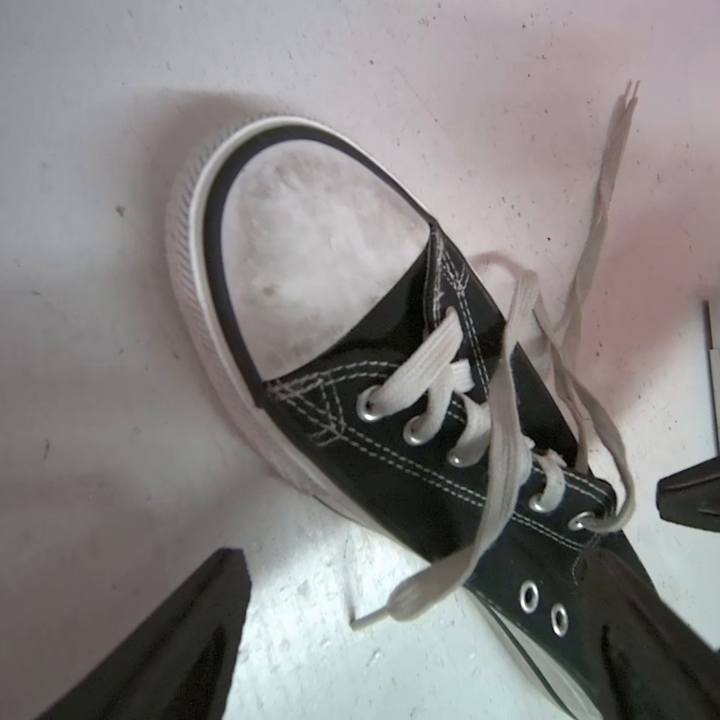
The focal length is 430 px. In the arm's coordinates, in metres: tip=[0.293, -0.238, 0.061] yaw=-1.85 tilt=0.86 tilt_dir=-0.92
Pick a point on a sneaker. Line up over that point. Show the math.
Sneaker: at (354, 338)
Going straight down, the gripper lands at: (322, 529)
Offset right in the image ≈ -0.007 m, ignoring height (the point only appears right of the landing spot because of the viewpoint)
Offset up in the image ≈ 0.052 m
Image right, in the arm's axes = (cos(yaw), sin(yaw)) = (cos(-1.85), sin(-1.85)) = (-0.276, -0.961)
Image up, in the arm's axes = (-sin(yaw), cos(yaw)) = (0.961, -0.276)
Move = offset right × image right + offset up × image up = -0.007 × (-0.276, -0.961) + 0.052 × (0.961, -0.276) = (0.052, -0.008) m
New position = tip + move = (0.293, -0.238) + (0.052, -0.008) = (0.345, -0.246) m
Distance to move = √(0.052² + (-0.008)²) = 0.053 m
Lined up to begin with (within 0.02 m)? 0.053 ≥ 0.02, so no
